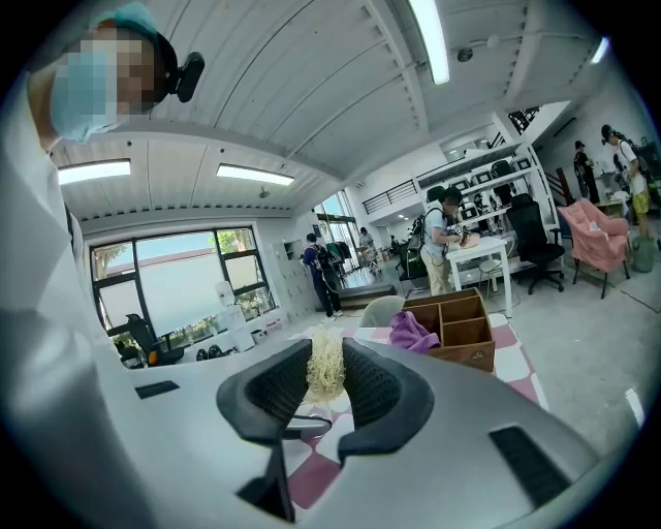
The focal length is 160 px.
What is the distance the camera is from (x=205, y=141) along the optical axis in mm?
1151

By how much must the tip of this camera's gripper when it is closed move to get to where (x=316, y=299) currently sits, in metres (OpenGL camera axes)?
(-0.287, -0.856, -3.639)

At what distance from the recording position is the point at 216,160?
5.463ft

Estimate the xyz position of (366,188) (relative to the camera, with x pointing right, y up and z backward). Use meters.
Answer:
(1.460, 2.858, -5.659)

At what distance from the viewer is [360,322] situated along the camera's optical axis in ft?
2.78

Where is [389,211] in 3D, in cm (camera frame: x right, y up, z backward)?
(228.7, 189.4, -545.7)

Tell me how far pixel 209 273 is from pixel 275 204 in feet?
7.40

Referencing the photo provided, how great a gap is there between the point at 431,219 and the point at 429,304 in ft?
4.91

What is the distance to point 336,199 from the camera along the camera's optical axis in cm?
555.4

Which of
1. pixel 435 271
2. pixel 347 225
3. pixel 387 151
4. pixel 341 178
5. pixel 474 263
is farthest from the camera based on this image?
pixel 347 225

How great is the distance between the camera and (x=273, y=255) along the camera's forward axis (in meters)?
3.20

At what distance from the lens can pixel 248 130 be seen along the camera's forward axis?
1449 millimetres

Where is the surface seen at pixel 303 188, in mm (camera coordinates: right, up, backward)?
(-596, 1721, -3434)

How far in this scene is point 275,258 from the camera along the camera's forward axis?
3175mm

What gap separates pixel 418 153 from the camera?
18.319 ft

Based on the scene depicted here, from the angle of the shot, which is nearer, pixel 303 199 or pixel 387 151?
pixel 387 151

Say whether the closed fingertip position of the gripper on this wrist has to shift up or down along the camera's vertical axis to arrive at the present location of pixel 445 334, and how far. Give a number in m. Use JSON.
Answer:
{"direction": "down", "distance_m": 0.101}

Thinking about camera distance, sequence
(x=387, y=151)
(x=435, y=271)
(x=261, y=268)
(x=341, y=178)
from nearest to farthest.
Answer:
(x=435, y=271) → (x=387, y=151) → (x=341, y=178) → (x=261, y=268)

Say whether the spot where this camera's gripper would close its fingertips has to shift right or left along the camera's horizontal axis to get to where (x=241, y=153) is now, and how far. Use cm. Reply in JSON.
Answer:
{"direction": "left", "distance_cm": 121.2}

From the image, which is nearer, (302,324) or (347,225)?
(302,324)

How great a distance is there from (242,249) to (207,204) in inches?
52.34

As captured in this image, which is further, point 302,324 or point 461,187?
point 302,324

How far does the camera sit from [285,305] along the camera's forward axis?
3327 millimetres

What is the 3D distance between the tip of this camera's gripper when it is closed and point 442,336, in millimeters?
286

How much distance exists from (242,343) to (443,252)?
3.45 meters

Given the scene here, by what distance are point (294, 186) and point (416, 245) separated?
109.64 inches

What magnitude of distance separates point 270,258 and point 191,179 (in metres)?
2.10
